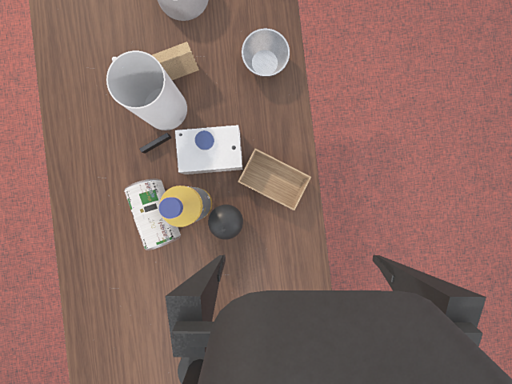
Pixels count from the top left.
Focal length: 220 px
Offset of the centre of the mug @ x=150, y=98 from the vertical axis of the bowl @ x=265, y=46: 0.226 meters
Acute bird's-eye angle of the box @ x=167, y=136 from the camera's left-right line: 30°
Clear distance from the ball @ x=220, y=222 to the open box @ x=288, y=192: 0.045 meters
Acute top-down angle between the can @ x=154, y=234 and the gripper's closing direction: 71°
